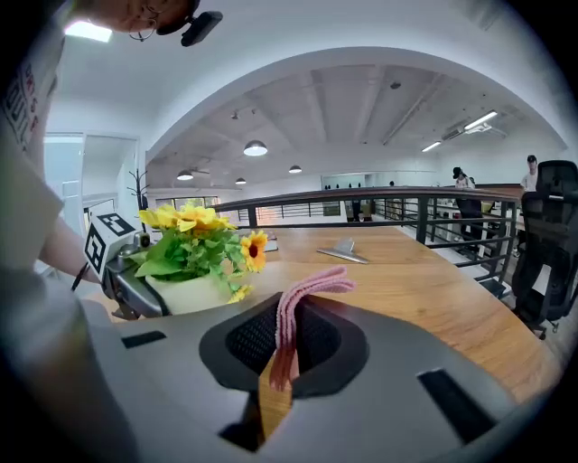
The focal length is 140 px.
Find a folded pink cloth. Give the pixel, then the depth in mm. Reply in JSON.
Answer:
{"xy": [286, 316], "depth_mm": 84}

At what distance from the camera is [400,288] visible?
0.719 ft

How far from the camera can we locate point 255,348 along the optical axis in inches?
2.58

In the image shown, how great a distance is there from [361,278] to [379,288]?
5.1 centimetres

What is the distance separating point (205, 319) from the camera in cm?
5.9

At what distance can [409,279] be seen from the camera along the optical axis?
236mm

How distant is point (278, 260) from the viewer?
0.42 metres

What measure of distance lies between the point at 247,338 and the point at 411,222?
3.596 ft

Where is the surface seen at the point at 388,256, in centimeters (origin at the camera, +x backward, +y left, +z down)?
(-36.0, -30.2, 8.6)

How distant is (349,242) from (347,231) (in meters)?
0.30

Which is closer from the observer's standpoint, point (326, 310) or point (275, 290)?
point (326, 310)

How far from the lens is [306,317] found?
80 mm

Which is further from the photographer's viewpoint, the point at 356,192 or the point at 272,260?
the point at 356,192

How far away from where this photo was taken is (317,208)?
238.47 inches

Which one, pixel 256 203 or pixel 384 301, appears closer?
pixel 384 301

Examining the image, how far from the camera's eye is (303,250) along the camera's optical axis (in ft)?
1.58

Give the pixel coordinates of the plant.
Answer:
(195, 250)

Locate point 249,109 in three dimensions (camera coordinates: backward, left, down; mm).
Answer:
(-2570, 950, -2805)

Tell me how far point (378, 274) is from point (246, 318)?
326 millimetres
